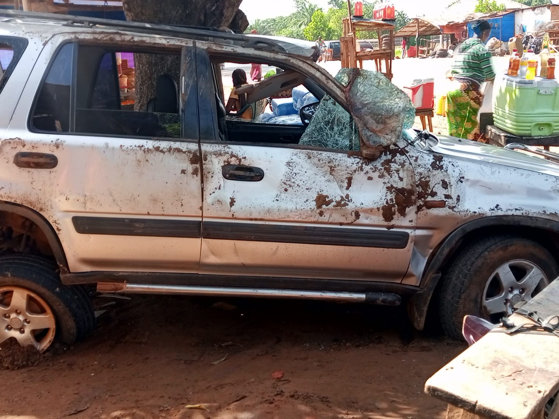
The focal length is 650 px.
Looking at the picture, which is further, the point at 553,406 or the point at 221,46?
the point at 221,46

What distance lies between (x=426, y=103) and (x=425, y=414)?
731cm

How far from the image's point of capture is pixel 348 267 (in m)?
3.71

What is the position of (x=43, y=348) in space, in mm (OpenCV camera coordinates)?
(-1411, 829, 3814)

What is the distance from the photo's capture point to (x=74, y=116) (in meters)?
3.58

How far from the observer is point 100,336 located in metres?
4.21

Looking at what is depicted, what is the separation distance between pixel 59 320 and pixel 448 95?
5960 millimetres

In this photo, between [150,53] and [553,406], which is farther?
[150,53]

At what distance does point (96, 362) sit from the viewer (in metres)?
3.85

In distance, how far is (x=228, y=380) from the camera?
3.59 m

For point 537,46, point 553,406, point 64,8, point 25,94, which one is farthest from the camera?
point 537,46

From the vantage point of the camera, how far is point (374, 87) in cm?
369

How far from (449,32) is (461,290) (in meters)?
40.3

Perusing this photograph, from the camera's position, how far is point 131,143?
3473 millimetres

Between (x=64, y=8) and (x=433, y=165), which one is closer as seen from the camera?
(x=433, y=165)

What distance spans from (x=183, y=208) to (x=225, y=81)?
1880 cm

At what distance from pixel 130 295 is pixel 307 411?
6.97ft

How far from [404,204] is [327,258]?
0.52 metres

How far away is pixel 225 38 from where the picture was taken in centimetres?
366

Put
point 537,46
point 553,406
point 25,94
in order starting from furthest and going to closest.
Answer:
point 537,46 → point 25,94 → point 553,406

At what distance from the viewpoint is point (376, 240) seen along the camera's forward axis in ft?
11.9

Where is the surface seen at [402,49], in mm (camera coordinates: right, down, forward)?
(8183, -10614, 43176)

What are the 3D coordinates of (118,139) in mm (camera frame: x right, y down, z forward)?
(-874, -379, 3477)
